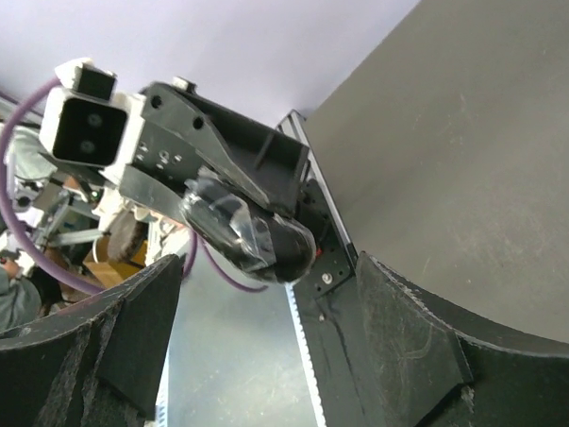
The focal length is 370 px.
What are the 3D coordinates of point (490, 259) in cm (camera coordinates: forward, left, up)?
(36.6, -20.3, -4.5)

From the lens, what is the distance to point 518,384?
0.173 feet

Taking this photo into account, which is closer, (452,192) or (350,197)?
(452,192)

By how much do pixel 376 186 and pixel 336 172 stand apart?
90 millimetres

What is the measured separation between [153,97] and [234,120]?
0.047 m

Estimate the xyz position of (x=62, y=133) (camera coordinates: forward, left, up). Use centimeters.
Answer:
(21.9, 13.4, 4.8)

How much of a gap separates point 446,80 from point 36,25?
0.620m

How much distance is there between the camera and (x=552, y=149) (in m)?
0.362

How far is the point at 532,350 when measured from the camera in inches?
2.38

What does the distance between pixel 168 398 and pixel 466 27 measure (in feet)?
2.568

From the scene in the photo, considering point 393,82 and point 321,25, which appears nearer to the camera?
point 393,82

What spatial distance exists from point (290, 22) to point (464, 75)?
12.13 inches

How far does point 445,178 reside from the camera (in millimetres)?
438

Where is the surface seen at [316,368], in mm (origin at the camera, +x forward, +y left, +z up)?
(462, -40, -194)

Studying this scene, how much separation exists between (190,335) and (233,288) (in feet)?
0.482

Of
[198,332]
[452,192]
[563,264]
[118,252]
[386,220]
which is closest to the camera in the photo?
[563,264]

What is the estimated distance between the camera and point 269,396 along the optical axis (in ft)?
1.653

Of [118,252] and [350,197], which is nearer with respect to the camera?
[350,197]

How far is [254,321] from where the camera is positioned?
588 millimetres

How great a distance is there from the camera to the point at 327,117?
26.15 inches

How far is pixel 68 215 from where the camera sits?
295.6cm

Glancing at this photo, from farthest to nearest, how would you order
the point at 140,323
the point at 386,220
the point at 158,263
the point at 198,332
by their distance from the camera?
the point at 198,332
the point at 386,220
the point at 158,263
the point at 140,323

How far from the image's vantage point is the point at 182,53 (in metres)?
0.635
